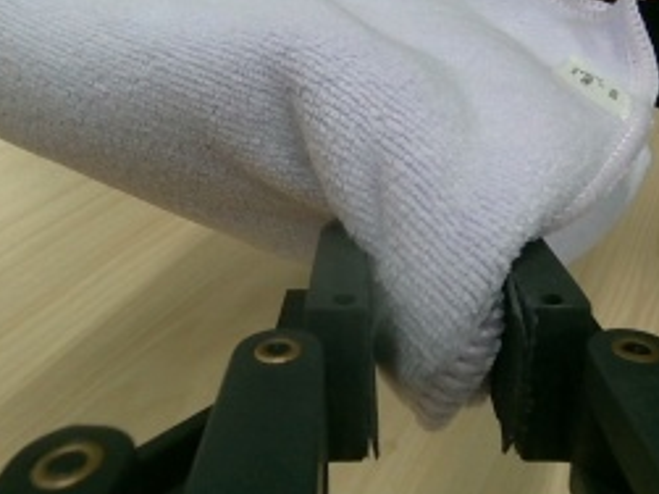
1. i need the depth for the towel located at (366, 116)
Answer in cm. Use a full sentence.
The camera depth at the towel located at (366, 116) is 9.3 centimetres.
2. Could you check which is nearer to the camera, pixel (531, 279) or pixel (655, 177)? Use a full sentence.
Comparing pixel (531, 279) with pixel (655, 177), the nearer to the camera is pixel (531, 279).
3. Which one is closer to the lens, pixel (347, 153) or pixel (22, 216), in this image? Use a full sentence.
Of pixel (347, 153) and pixel (22, 216), nearest the camera position is pixel (347, 153).
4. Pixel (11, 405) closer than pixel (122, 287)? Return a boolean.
True
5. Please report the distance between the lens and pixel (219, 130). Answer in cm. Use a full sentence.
The distance from the camera to pixel (219, 130) is 10.2 centimetres.
